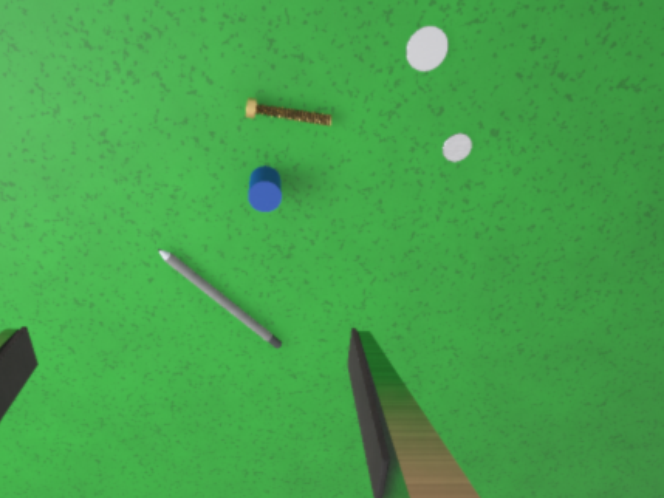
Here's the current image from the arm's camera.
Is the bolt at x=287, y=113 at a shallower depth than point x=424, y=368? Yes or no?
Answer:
yes
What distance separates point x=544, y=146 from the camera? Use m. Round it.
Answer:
0.34
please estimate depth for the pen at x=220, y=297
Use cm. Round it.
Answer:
36
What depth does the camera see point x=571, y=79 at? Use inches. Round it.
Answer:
13
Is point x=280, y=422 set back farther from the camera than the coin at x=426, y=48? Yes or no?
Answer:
yes
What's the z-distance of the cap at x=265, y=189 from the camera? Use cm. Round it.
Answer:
30
